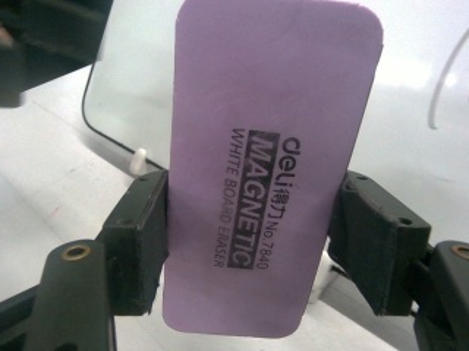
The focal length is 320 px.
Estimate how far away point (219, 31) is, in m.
0.081
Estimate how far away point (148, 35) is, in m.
0.284
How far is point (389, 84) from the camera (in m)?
0.170
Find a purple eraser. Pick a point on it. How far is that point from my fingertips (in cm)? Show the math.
Where the fingertips would meet: pixel (245, 193), depth ≈ 11.2 cm
Purple eraser: pixel (279, 56), depth ≈ 8.2 cm
Forward = object depth - fingertip depth = 8.2 - 11.2 = -3.0 cm
Right of the fingertips ≈ 0.6 cm
Down from the fingertips ≈ -3.7 cm
Straight-line distance = √(forward² + right² + down²) = √((-3.0)² + 0.6² + (-3.7)²) = 4.8 cm
